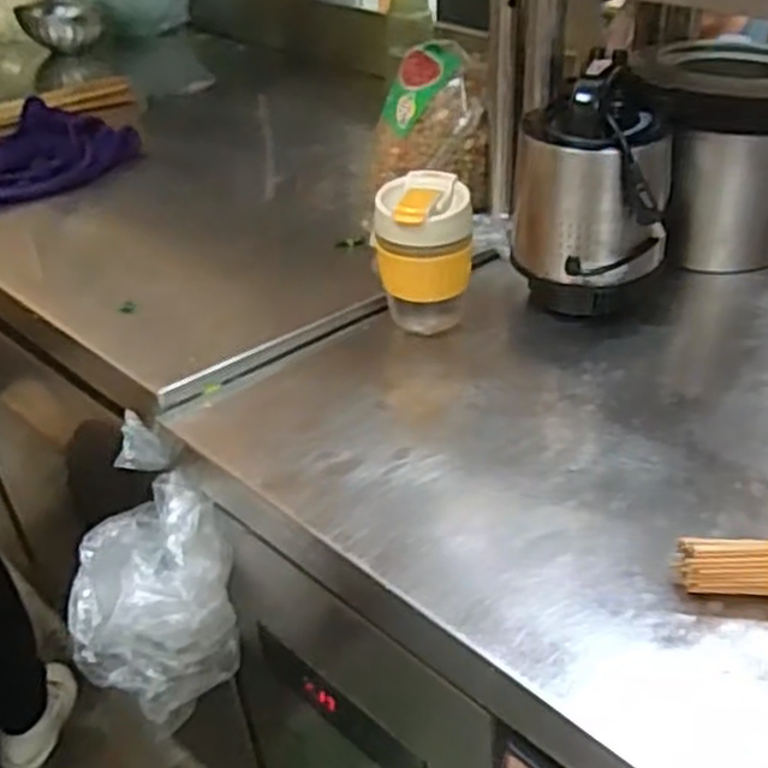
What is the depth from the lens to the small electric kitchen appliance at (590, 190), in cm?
75.3
